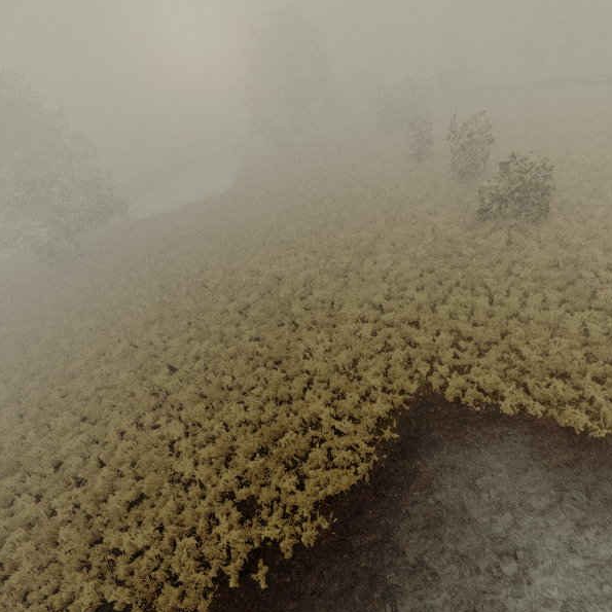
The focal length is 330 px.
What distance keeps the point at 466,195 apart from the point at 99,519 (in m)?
22.3

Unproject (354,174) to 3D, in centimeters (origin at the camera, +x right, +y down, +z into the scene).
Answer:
(428, -1162, 2886)

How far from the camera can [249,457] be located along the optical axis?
9.84 metres

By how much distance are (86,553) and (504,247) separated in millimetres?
18110

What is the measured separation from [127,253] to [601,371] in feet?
106

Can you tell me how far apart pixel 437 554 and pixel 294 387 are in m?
5.98

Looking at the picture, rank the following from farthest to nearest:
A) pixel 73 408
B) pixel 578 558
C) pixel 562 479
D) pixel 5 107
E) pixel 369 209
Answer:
pixel 5 107 > pixel 369 209 > pixel 73 408 > pixel 562 479 > pixel 578 558

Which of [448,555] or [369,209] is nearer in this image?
[448,555]

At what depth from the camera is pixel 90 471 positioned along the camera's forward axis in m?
11.1

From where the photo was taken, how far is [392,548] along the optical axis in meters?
7.42

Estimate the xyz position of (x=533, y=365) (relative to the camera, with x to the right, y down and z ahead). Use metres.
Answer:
(6.53, 1.71, 9.36)

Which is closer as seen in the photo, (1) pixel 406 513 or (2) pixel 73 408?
(1) pixel 406 513

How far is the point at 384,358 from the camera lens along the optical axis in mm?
11656

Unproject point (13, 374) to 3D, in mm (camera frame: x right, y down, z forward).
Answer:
(-16126, 3796, 18461)

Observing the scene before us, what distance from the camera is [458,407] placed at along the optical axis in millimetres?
9469

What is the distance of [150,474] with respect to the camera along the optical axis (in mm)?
10375

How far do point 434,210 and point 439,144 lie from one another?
1290 centimetres

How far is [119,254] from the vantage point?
31.7 metres

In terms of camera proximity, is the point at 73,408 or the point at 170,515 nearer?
the point at 170,515

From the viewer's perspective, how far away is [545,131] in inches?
923

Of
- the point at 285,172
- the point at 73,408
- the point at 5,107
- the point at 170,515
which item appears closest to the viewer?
the point at 170,515

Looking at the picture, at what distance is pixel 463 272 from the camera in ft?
43.9
